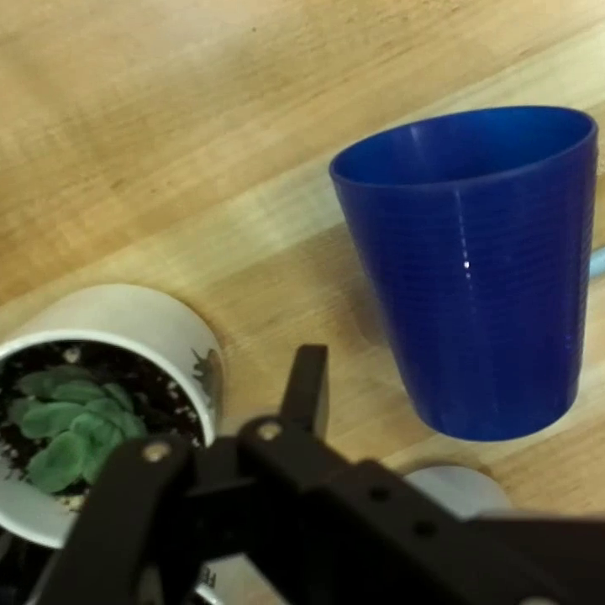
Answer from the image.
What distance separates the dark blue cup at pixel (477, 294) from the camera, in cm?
17.3 centimetres
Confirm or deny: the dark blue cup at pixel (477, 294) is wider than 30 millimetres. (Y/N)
Y
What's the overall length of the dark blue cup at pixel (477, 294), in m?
0.112 metres
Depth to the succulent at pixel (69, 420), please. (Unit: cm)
20.5 centimetres
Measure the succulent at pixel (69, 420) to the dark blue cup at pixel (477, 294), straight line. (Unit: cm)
14.1 centimetres
